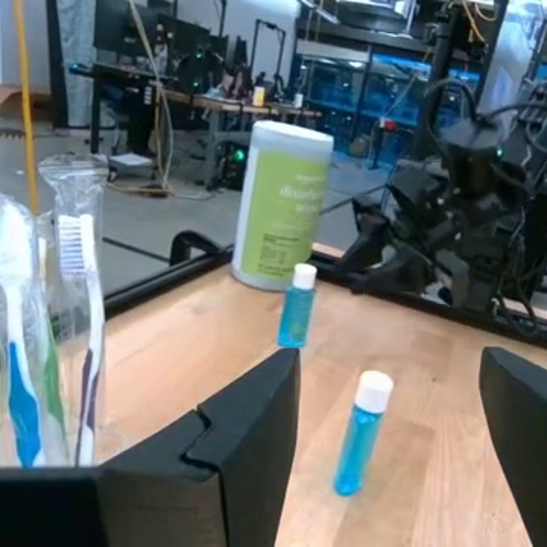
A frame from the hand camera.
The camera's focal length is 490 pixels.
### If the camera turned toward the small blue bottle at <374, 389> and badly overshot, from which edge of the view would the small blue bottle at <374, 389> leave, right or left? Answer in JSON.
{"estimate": "left"}

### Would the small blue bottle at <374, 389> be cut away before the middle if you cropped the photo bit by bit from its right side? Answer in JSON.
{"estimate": "yes"}

